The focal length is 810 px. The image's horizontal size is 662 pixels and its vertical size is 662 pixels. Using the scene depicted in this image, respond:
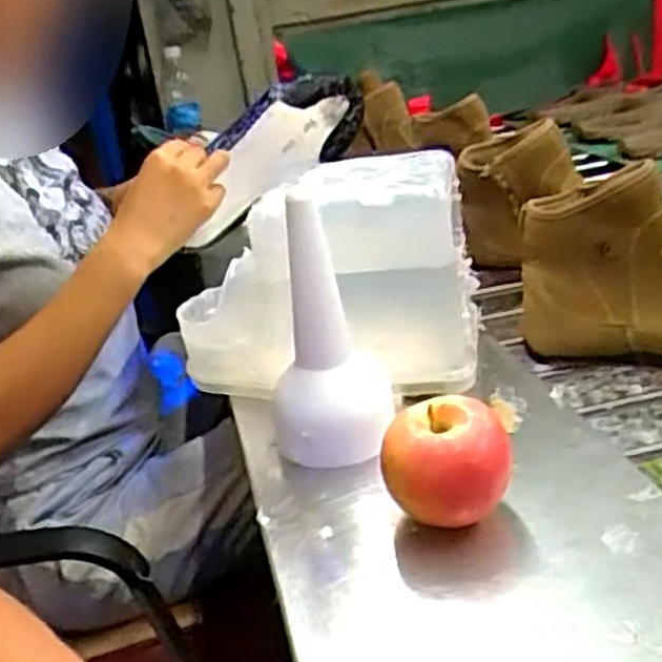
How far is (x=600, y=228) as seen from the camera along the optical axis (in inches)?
26.75

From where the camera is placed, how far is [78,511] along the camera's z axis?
33.99 inches

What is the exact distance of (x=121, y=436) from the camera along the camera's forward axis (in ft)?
2.993

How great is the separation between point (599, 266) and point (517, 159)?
0.233 metres

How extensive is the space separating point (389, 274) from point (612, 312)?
0.673 feet

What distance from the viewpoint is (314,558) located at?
485 millimetres

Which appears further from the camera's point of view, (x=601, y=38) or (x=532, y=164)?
(x=601, y=38)

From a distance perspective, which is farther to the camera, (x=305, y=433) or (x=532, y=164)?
(x=532, y=164)

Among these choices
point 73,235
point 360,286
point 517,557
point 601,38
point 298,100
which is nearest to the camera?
point 517,557

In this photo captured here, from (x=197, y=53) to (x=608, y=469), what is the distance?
1262 millimetres

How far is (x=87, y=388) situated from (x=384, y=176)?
0.453 meters

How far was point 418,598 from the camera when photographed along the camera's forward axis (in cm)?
44.8

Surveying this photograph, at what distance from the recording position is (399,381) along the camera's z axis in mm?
642

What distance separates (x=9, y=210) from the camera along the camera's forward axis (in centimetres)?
79.2

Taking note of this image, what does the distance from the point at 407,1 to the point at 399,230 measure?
1.260 metres

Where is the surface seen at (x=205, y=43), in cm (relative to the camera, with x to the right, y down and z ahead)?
(-23.3, -53.3, 151.5)

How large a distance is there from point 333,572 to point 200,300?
35.4 centimetres

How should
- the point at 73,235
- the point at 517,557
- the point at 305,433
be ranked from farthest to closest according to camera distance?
the point at 73,235 > the point at 305,433 > the point at 517,557

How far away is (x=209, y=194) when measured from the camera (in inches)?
30.35

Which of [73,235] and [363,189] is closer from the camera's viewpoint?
[363,189]

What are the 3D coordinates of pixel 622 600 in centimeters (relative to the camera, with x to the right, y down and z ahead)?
(15.0, 13.9, 41.7)

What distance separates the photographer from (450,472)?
449 millimetres

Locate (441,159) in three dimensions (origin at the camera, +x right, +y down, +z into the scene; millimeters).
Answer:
(89, -138, 659)
